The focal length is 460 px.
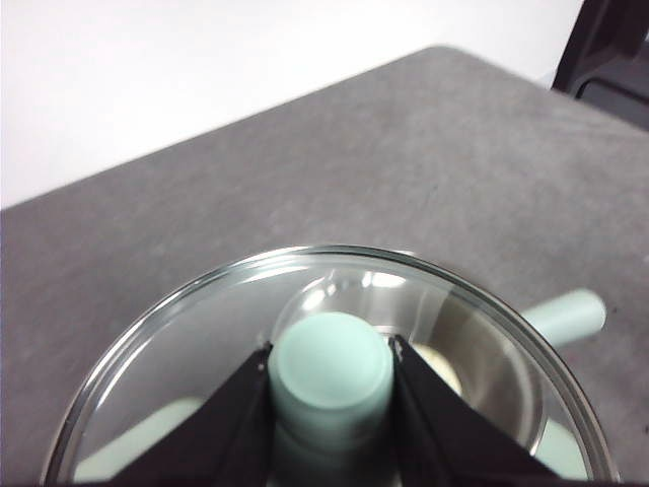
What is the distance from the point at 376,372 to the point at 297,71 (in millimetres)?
686

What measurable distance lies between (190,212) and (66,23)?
225 mm

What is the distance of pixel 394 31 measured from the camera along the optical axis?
812 millimetres

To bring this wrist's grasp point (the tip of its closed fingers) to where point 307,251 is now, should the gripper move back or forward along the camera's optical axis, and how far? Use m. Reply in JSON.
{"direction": "forward", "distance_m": 0.057}

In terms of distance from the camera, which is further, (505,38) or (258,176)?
(505,38)

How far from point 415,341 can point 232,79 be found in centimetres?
56.8

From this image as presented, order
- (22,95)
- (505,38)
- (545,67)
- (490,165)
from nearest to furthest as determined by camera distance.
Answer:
(22,95), (490,165), (505,38), (545,67)

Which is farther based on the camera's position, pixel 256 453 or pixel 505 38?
pixel 505 38

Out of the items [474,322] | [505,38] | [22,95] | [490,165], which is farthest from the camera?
[505,38]

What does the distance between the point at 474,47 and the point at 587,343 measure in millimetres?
768

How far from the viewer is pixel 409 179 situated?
614 mm

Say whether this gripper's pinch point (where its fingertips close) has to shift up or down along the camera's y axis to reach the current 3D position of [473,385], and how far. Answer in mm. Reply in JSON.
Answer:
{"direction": "down", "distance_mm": 19}

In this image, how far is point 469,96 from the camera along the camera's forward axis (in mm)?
776

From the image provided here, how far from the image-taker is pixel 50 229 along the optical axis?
0.51 m

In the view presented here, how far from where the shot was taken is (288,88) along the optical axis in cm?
72.3

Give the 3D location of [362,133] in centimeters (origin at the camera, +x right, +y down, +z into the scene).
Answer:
(4.5, -16.4, 68.2)

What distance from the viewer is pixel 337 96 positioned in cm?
75.2

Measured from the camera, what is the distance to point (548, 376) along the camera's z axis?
0.496 feet

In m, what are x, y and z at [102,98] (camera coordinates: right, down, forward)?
(-0.266, -0.169, 0.538)

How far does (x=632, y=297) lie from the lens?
491 millimetres

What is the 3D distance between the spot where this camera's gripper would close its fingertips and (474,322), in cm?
6.7

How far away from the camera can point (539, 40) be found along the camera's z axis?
1190 millimetres

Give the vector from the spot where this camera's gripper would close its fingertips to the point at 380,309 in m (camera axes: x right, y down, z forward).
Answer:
(0.018, -0.004, 0.052)

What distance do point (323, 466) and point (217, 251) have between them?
1.376 ft

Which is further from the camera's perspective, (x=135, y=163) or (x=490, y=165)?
(x=490, y=165)

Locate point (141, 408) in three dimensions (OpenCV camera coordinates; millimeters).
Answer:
(-63, 54, 152)

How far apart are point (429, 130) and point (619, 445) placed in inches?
18.67
